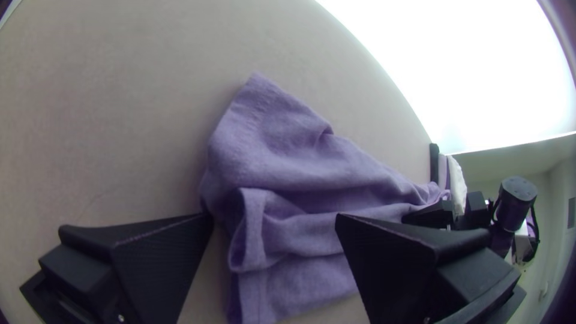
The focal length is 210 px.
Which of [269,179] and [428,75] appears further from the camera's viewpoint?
[428,75]

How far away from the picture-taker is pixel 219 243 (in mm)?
118

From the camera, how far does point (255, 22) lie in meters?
0.151

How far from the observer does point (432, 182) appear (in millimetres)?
438

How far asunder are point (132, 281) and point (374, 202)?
0.616 ft

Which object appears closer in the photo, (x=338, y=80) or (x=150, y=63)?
(x=150, y=63)

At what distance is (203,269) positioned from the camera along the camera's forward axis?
0.357ft

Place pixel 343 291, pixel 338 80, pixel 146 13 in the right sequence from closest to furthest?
pixel 146 13, pixel 343 291, pixel 338 80

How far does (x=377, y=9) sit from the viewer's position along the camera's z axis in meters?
0.300

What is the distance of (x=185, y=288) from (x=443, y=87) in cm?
75.6

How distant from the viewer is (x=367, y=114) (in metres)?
0.248

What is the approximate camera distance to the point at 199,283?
0.346 ft

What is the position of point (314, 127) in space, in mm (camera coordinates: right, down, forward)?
(29, -27, 141)

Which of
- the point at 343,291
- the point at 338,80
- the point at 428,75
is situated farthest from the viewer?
the point at 428,75

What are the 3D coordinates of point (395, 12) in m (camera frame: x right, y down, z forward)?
(0.258, -0.325, 0.290)

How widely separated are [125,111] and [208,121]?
5.3 centimetres

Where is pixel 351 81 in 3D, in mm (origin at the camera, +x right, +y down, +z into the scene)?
(98, -106, 233)

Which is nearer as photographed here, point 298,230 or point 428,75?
point 298,230

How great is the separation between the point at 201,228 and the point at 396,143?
1.096ft

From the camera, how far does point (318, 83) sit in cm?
19.1

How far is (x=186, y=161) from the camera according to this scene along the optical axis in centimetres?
11.2

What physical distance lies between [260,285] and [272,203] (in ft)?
0.186
